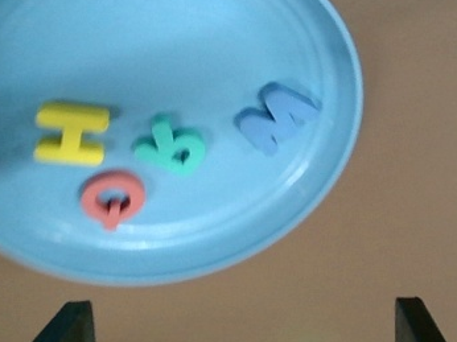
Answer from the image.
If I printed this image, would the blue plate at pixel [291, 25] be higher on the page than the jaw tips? Yes.
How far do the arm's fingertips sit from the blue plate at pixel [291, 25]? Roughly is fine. The fingertips are 13 centimeters from the blue plate at pixel [291, 25].
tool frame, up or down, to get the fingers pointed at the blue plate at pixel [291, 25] In the gripper frame, pointing straight at the blue plate at pixel [291, 25] requires the gripper to move up.
